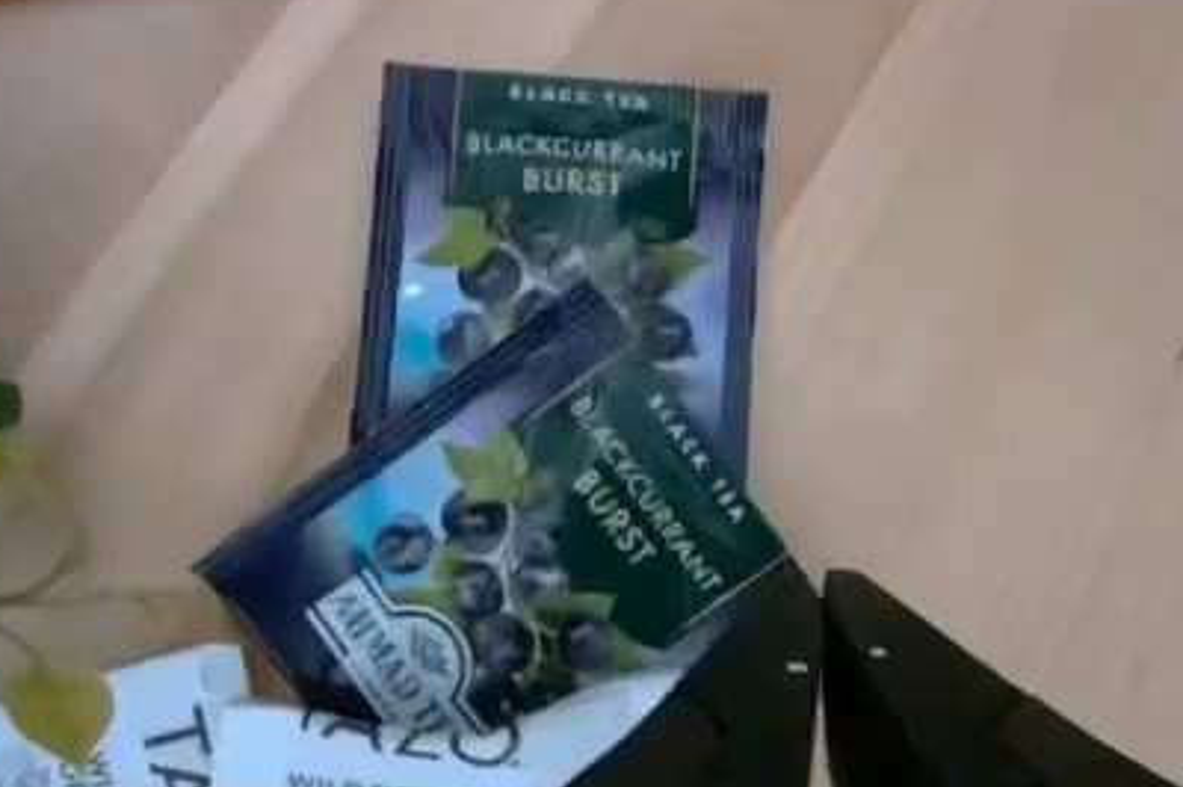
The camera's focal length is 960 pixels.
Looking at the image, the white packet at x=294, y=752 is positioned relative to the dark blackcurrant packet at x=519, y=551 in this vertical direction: down.
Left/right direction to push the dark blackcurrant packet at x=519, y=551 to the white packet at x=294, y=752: left.
